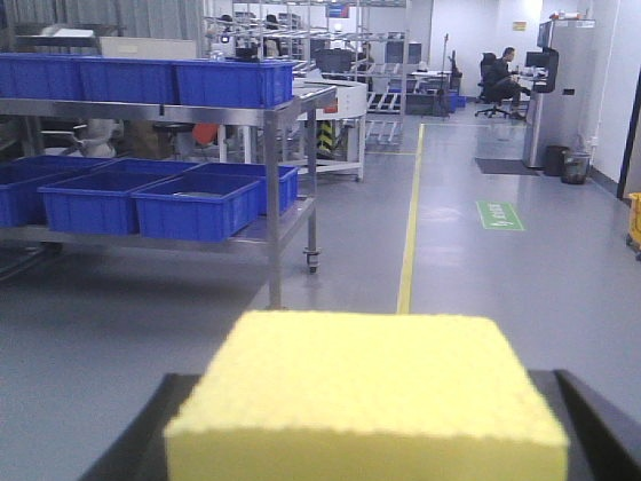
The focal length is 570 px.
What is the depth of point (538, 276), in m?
2.80
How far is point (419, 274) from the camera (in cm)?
280.2
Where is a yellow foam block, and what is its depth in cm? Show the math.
Location: (366, 424)
Edge pixels: (165, 430), (562, 430)
Size in the image = 562 - 165 = 397 px
True size ≈ 5.0 cm
Distance from the camera = focal length * true size / size in the image = 570 * 5.0 / 397 = 7.2 cm
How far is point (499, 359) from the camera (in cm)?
9.1
